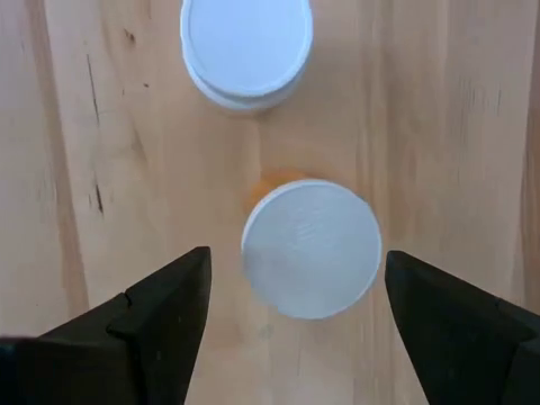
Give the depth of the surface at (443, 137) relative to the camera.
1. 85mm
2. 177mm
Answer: 2.
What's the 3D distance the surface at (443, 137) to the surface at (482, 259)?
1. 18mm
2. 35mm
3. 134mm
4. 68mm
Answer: 4.
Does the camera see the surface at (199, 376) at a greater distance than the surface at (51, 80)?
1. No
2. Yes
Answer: 2.
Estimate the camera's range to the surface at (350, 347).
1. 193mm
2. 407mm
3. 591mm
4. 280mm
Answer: 1.
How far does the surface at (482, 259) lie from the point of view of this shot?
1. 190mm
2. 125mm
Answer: 1.
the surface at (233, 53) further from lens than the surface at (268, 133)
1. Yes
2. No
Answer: 2.
